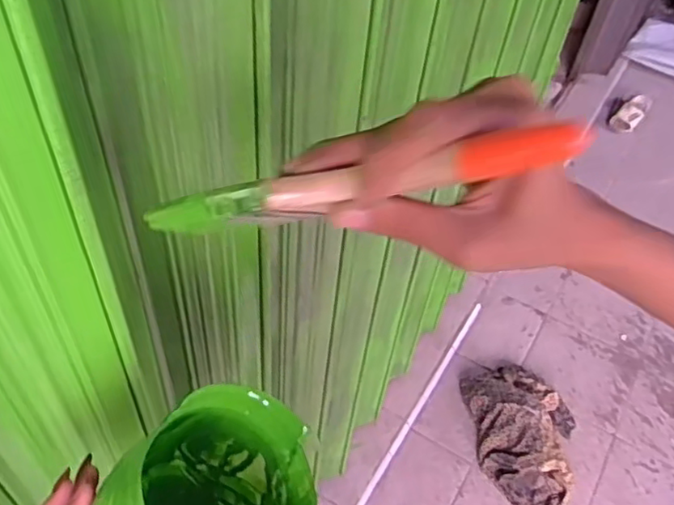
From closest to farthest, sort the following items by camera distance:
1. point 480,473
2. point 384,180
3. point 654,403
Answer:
point 384,180 → point 480,473 → point 654,403

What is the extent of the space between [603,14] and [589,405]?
4.901ft

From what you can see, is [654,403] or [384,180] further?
[654,403]

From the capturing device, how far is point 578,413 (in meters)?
1.636

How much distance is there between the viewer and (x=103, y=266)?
0.339 meters

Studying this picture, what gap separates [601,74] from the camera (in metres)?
2.573

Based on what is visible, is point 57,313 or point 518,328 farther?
point 518,328

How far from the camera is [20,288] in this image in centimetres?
32.7

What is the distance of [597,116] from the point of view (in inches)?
96.00

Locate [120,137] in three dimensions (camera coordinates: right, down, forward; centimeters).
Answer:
(-14.1, -7.5, 41.4)

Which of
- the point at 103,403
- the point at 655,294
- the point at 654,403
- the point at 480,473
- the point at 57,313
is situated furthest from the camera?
the point at 654,403

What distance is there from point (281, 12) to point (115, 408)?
322 mm

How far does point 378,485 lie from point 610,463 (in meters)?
0.587

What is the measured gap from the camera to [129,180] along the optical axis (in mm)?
439

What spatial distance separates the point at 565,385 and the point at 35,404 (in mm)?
1605

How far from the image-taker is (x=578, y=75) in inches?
99.71

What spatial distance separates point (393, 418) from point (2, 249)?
136.8cm

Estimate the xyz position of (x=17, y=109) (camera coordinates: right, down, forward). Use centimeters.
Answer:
(-13.2, -5.9, 26.3)

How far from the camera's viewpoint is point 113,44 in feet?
1.211

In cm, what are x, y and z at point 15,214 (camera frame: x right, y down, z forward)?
(-15.1, -1.8, 29.6)

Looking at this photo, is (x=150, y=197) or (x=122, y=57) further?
(x=150, y=197)

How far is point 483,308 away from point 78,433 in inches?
59.11

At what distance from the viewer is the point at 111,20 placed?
0.360 m
